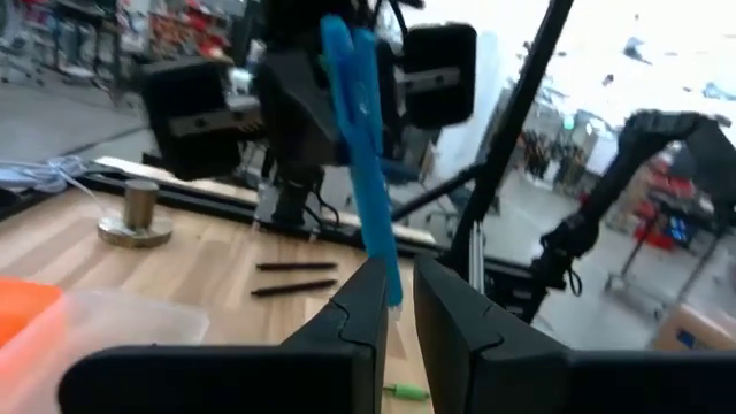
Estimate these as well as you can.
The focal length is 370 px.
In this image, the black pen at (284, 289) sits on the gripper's left.
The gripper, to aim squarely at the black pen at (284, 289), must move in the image down.
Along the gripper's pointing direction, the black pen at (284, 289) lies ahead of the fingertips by 36.2cm.
